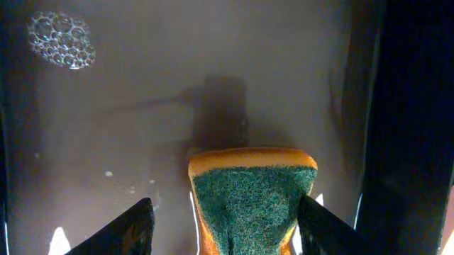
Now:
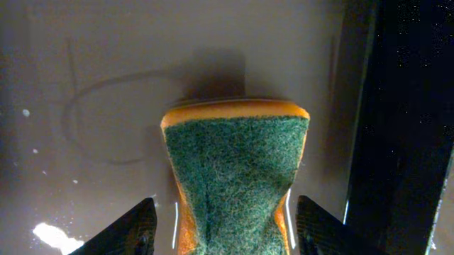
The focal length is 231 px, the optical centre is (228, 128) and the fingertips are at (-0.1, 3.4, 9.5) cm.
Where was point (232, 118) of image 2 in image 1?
[251, 168]
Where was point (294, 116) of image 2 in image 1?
[305, 167]
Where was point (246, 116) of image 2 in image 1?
[263, 166]
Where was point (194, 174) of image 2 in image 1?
[218, 216]
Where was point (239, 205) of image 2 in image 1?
[256, 246]
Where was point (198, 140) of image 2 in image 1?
[221, 186]
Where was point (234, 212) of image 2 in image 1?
[251, 251]
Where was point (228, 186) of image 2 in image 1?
[247, 227]
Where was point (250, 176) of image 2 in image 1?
[266, 219]
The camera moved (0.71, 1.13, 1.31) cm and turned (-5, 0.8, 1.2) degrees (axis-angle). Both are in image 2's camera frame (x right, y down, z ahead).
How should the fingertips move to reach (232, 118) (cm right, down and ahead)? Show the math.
Same point in image 1: (251, 168)
Lens distortion: small
Without the rotation = (251, 168) rotated by (5, -0.8, -1.2) degrees = (248, 147)
Parallax in y = 147 - 118 = 29 px
Pixels from centre = 147 - 128 = 19 px
Depth = (focal length × move down - pixels from centre × move ahead) / parallax = (231 × 1.13 - 19 × 1.31) / 29 = (261.03 - 24.89) / 29 = 236.14 / 29 = 8.1 cm
Right of the camera = (x - centre x) × depth / focal length = (232 - 228) × 8.1 / 231 = 0.1 cm
Down from the camera = (y - centre y) × depth / focal length = (118 - 128) × 8.1 / 231 = -0.4 cm
From the fingertips = (right, down, depth) - fingertips = (0.1, -0.4, 8.1) - (-0.1, 3.4, 9.5) = (0.2, -3.8, -1.4) cm
Is that point where the fingertips would close? no
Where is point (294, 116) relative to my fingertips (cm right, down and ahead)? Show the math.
Same point in image 1: (305, 167)
Lens distortion: small
Without the rotation = (305, 167) rotated by (5, -0.8, -1.2) degrees = (301, 145)
Parallax in y = 145 - 116 = 29 px
Pixels from centre = 145 - 128 = 17 px
Depth = (focal length × move down - pixels from centre × move ahead) / parallax = (231 × 1.13 - 17 × 1.31) / 29 = (261.03 - 22.27) / 29 = 238.76 / 29 = 8.2 cm
Right of the camera = (x - centre x) × depth / focal length = (294 - 228) × 8.2 / 231 = 2.3 cm
Down from the camera = (y - centre y) × depth / focal length = (116 - 128) × 8.2 / 231 = -0.4 cm
From the fingertips = (right, down, depth) - fingertips = (2.3, -0.4, 8.2) - (-0.1, 3.4, 9.5) = (2.4, -3.8, -1.3) cm
Is that point where the fingertips would close? no
